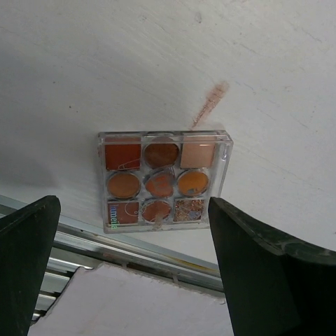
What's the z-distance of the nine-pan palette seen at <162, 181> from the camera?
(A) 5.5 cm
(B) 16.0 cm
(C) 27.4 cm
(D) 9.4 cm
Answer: (B)
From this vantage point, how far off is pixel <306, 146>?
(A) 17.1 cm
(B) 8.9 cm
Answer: (A)
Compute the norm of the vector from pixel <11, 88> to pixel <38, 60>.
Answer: 1.9 cm
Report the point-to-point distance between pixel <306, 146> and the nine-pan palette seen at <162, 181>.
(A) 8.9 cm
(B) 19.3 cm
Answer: (A)
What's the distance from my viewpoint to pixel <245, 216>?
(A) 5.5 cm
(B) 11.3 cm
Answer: (B)
